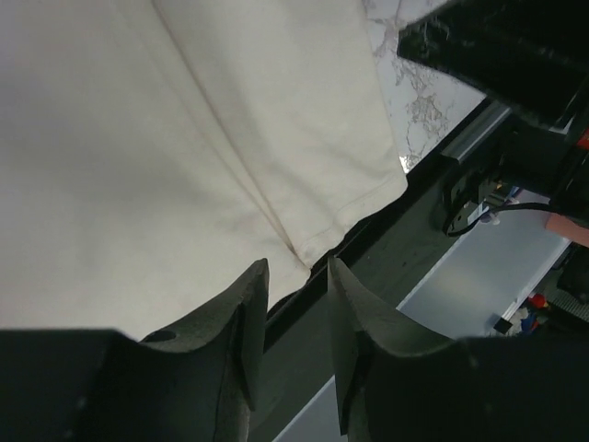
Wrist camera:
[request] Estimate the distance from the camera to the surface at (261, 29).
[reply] The camera is 17.5 centimeters from the surface at (261, 29).
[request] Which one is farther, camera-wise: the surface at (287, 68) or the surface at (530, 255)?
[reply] The surface at (530, 255) is further away.
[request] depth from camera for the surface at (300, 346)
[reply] Roughly 31.5 centimeters.
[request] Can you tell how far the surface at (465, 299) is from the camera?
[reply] 53.8 centimeters from the camera.
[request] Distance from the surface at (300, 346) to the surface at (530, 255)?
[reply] Best guess: 55.0 centimeters.
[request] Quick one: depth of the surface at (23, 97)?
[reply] About 13.1 centimeters.
